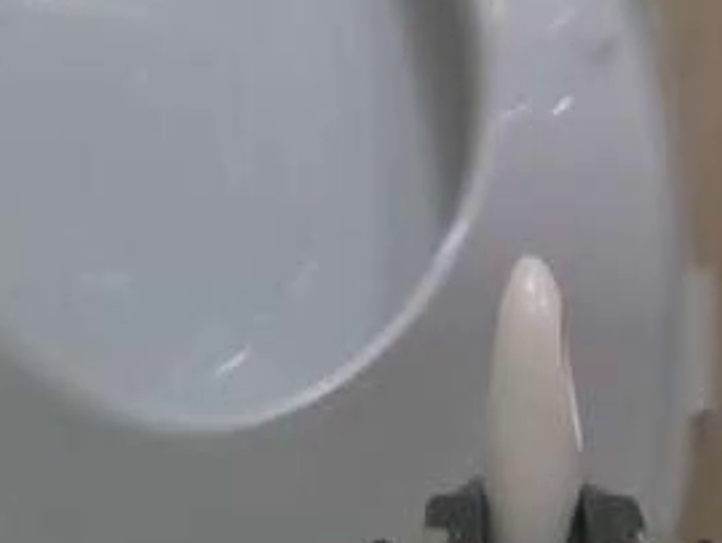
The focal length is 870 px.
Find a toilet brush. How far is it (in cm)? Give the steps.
Position in the image: (533, 413)
Endpoints: (490, 438), (581, 438)
Size in the image = 581 − 490 = 91 px
Actual size ≈ 2.0 cm
Distance = focal length × actual size ÷ size in the image = 870 × 2.0 ÷ 91 = 19.1 cm
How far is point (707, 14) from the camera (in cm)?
79.3
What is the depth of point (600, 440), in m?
0.300
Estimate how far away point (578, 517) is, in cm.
18.3
